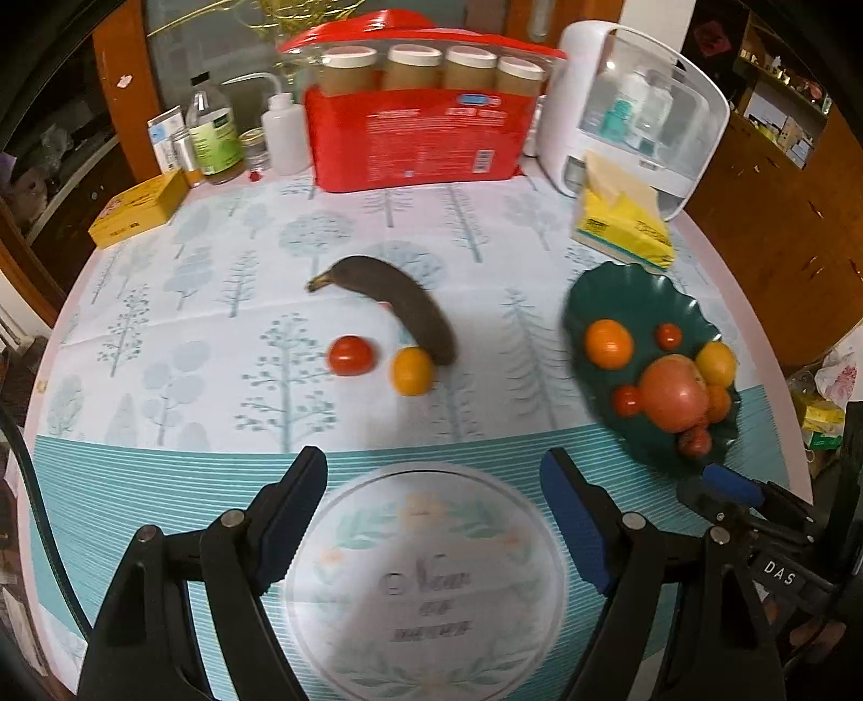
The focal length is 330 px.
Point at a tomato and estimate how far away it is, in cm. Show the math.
Position in the image: (352, 356)
Edges: (353, 335), (353, 376)
Span in pixels = 376 - 335 = 41 px
Real span ≈ 3.0 cm
Distance = focal length × real span / span in pixels = 330 × 3.0 / 41 = 24.1 cm
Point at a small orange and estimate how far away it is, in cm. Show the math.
Position in the image: (413, 371)
Edges: (412, 346), (412, 396)
Span in pixels = 396 - 346 = 50 px
Real span ≈ 3.6 cm
Distance = focal length × real span / span in pixels = 330 × 3.6 / 50 = 23.8 cm
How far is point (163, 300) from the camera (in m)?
0.28
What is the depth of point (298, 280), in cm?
29.9
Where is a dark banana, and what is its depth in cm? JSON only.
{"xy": [402, 308], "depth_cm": 26.1}
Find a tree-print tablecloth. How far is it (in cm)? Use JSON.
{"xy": [216, 302], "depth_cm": 28.1}
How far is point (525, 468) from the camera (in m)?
0.23
